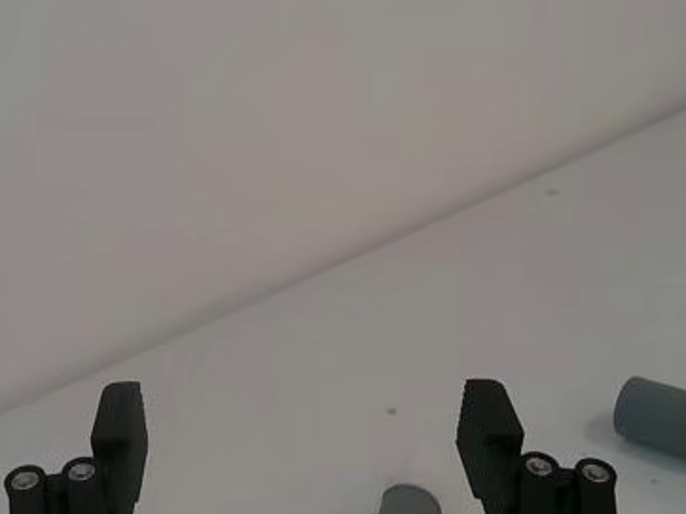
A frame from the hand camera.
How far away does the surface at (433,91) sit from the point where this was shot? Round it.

~55 cm

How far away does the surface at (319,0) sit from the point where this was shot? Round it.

~48 cm

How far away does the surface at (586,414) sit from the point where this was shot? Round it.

~37 cm

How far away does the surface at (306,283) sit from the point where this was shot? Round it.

~53 cm

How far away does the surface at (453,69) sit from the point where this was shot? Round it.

~56 cm

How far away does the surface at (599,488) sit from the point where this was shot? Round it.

~15 cm

